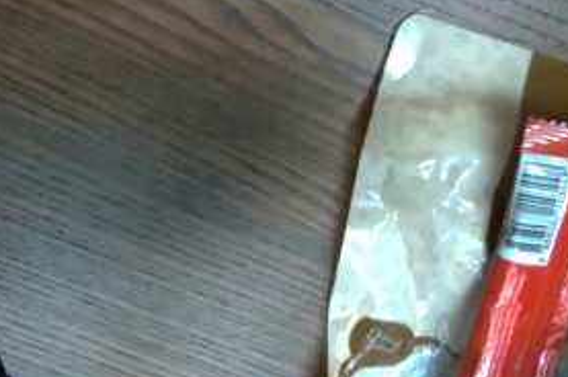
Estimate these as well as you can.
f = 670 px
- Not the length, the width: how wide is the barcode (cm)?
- Best guess: 1.5 centimeters.
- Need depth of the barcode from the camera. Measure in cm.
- 19.1 centimeters from the camera.
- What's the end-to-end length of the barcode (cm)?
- Probably 3.2 centimeters.
